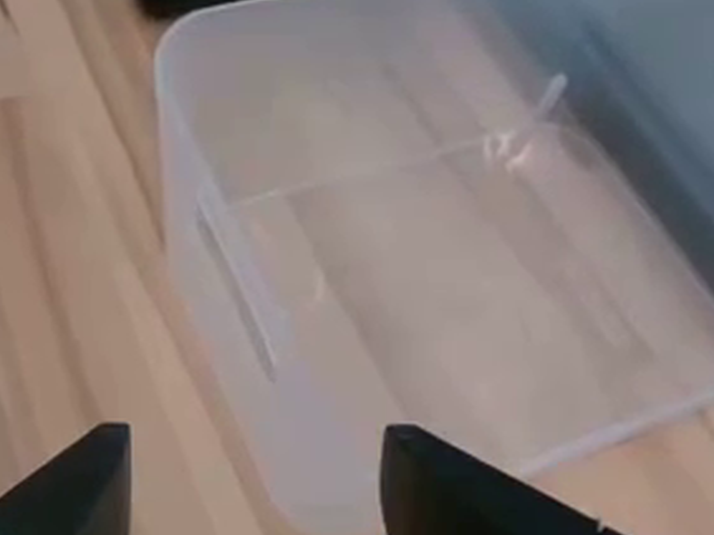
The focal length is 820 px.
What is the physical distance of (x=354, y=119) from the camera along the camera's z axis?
0.322 metres

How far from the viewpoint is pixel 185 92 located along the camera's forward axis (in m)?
0.230

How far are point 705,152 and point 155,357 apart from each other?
0.664 ft

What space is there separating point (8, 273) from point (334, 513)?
127 mm

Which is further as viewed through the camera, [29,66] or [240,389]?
[29,66]

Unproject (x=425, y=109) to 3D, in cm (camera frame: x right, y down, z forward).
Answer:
(2.4, -6.1, 33.5)

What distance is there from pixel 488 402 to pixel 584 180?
107mm

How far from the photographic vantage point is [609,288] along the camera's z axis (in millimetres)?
309

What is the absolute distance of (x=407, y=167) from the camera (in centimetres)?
31.6

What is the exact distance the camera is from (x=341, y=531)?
0.769 ft

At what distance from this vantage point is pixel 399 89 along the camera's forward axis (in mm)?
337

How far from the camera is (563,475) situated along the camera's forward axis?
264 millimetres

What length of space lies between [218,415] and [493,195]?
5.40 inches

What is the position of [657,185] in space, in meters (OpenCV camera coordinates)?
(0.108, -0.030, 0.331)

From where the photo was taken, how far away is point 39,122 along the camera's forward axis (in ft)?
0.931

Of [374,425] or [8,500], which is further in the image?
[374,425]

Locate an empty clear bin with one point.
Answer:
(573, 235)
